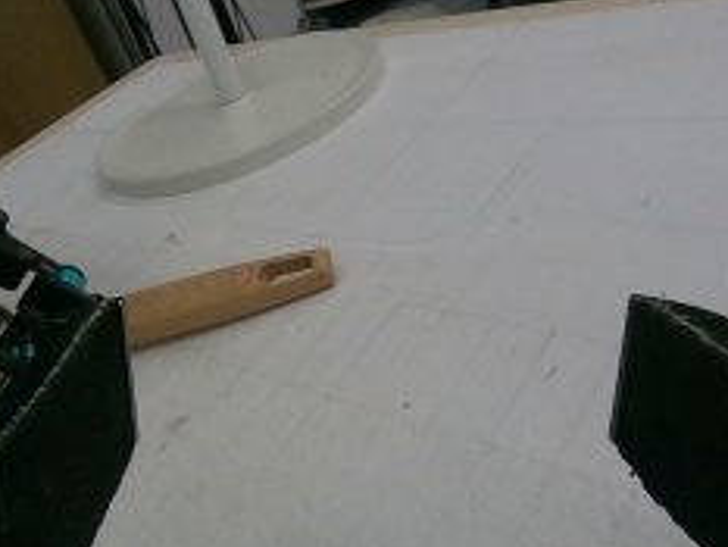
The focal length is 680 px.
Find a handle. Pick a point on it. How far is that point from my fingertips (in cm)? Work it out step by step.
Where the fingertips would meet: at (355, 351), depth ≈ 11.2 cm
Handle: at (226, 292), depth ≈ 27.1 cm
Ahead = object depth − fingertip depth = 27.1 − 11.2 = 15.9 cm
Right of the fingertips ≈ -3.9 cm
Down from the fingertips ≈ -1.4 cm
Total distance = √(ahead² + right² + down²) = √(15.9² + (-3.9)² + (-1.4)²) = 16.4 cm
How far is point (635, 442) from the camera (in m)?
0.09
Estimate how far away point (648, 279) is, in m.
0.21
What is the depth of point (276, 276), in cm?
27.4
